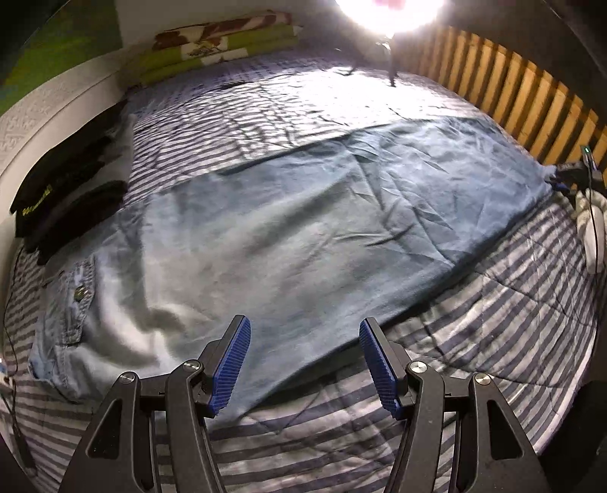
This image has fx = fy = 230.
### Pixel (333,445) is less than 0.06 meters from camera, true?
no

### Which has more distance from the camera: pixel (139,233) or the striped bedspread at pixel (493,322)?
pixel (139,233)

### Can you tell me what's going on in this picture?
Two black gripper fingers with blue ridged pads reach over a bed where a blue denim garment is spread out, with dark folded clothes to the left and a bright lamp at the back.

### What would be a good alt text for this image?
A robot gripper hovers above denim clothing laid out on a bed.

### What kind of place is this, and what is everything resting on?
A bed with a striped cover

